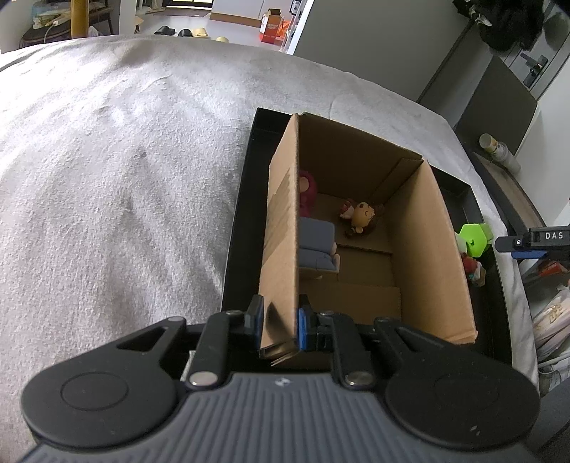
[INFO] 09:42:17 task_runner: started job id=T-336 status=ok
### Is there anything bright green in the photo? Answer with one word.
Yes

### How much distance separates the camera from pixel [451, 322]? Round it. Tell me briefly.
7 inches from the camera.

### So is pixel [106, 398] further from the camera than 0.9 inches, would you say? Answer yes or no.
Yes.

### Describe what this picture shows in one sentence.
A black gripper is in front of an open cardboard box holding a few small toys, on a table covered with grey cloth.

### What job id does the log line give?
The job id is T-336.

### How far is the dark red plush at [306, 192] from me, looking through this camera? Round it. Tell me briefly.
It's about 10 inches away.

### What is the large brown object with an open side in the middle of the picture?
It is an open cardboard box.

